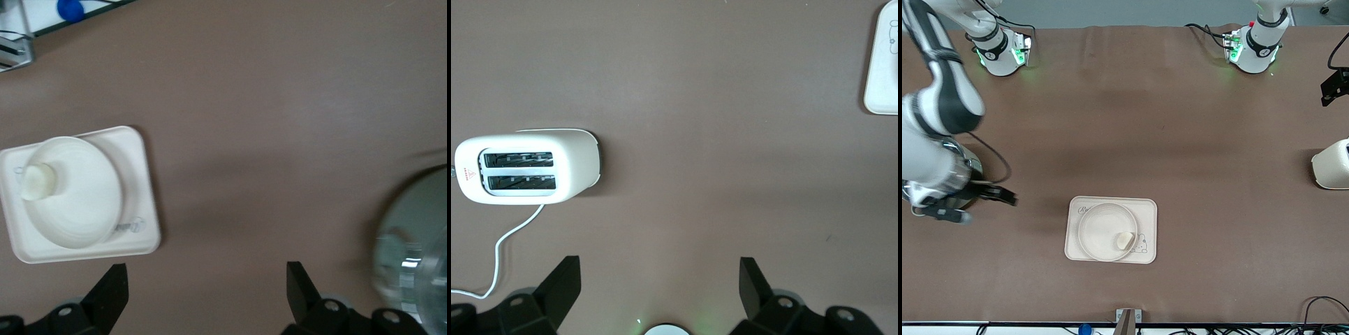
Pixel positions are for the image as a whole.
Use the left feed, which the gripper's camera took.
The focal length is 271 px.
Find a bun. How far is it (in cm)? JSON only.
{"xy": [38, 180], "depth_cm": 45.4}
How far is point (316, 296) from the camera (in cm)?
11.4
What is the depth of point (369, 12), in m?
0.355
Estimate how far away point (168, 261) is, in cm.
45.8
